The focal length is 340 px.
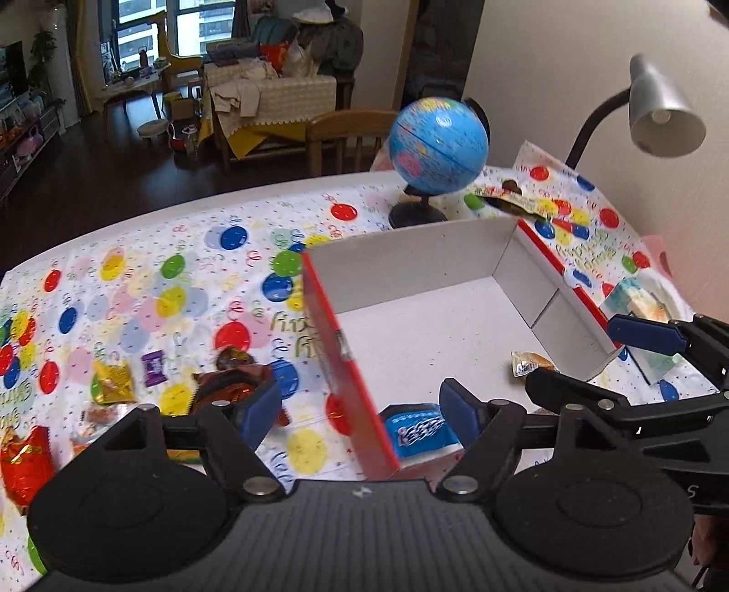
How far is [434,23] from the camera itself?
11.798ft

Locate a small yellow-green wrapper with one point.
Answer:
(531, 363)

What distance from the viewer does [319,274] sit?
347mm

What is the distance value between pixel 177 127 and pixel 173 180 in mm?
718

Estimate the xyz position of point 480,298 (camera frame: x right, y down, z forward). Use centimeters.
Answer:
(16.3, -0.7, 44.8)

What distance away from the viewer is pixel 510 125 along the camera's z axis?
0.915 meters

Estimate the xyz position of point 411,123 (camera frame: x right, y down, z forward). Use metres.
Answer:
(0.064, -0.230, 0.390)

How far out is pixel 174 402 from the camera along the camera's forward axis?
308 mm

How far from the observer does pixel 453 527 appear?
0.048 meters

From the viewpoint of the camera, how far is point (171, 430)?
3.32 inches

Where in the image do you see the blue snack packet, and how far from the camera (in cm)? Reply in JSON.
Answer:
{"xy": [417, 431], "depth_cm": 27.8}

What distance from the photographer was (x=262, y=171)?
1.956m

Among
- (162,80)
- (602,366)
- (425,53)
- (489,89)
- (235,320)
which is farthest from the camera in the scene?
(425,53)

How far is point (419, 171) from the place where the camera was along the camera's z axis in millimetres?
413

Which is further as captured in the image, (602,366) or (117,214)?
(117,214)

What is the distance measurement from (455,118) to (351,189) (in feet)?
0.830

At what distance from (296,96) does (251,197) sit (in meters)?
1.485

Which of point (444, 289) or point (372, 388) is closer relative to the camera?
point (372, 388)

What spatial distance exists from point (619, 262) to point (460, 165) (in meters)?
0.403

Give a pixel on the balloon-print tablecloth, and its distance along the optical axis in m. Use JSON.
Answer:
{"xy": [182, 273], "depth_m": 0.420}

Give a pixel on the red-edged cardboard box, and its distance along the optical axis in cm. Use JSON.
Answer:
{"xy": [538, 278], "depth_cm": 39.0}
